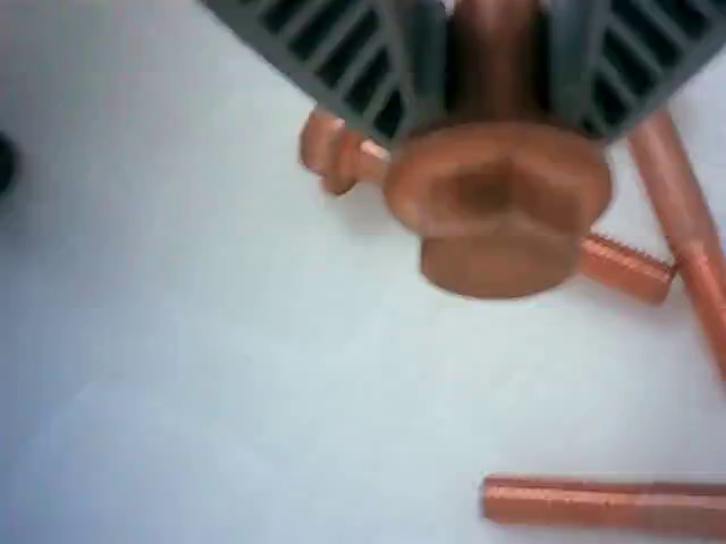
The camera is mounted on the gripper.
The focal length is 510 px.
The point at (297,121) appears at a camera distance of 0.194 meters.
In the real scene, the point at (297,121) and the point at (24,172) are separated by 0.107 meters, point to point.
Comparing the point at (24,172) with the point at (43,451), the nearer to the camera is the point at (24,172).
